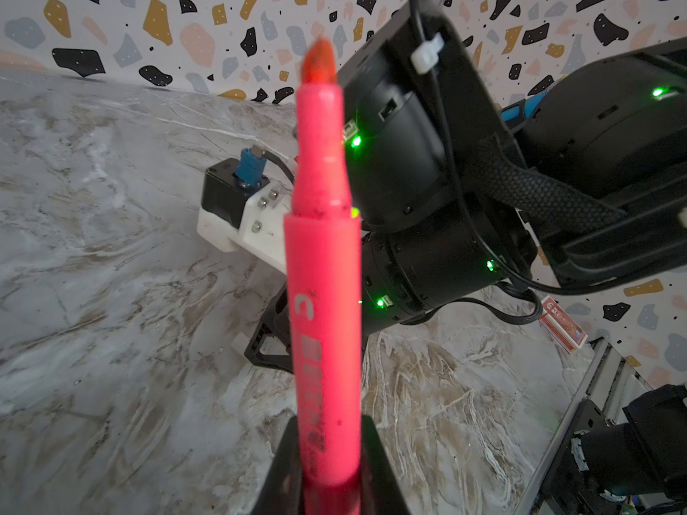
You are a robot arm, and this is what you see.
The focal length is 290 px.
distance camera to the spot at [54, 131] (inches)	13
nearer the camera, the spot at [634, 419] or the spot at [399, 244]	spot at [399, 244]
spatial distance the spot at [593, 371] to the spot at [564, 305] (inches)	6
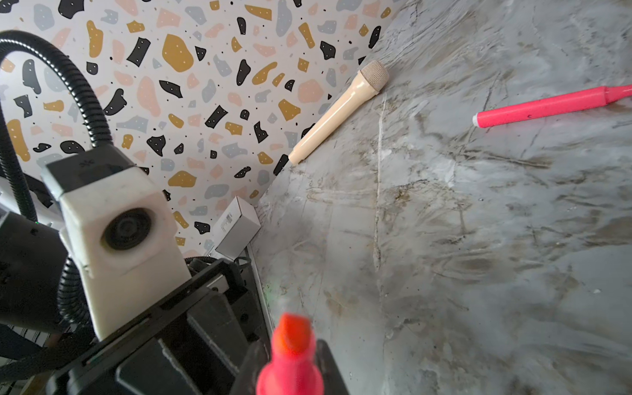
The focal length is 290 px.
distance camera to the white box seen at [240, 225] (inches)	22
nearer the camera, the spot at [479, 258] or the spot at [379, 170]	spot at [479, 258]
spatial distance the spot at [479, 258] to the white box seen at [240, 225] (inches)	17
